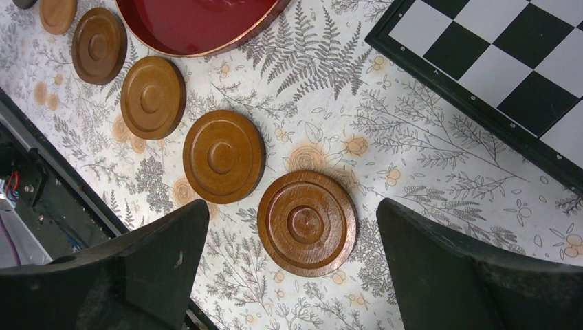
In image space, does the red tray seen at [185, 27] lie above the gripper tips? Yes.
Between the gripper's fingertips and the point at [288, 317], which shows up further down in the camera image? The point at [288, 317].
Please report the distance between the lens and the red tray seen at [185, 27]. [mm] 370 millimetres.
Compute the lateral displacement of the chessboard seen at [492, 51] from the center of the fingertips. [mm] 155 millimetres right.
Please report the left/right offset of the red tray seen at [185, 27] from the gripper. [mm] 136 millimetres left.
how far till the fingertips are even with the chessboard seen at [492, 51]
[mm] 135 millimetres.
